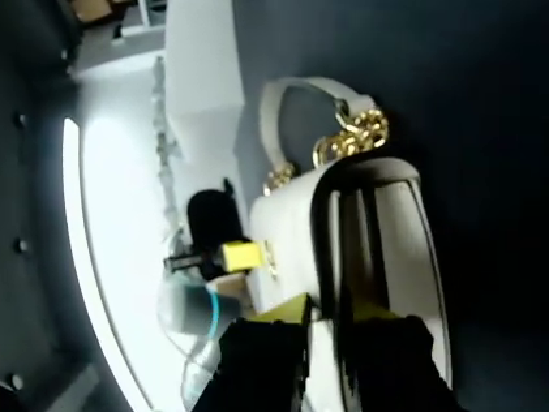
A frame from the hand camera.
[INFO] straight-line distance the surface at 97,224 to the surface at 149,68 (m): 1.86
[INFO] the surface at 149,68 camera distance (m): 2.78
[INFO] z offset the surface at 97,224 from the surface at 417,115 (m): 2.47
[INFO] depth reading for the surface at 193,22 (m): 0.46
